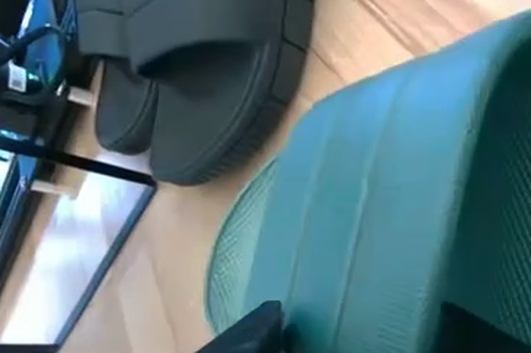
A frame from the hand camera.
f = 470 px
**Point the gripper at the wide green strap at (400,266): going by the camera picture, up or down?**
In the picture, up.

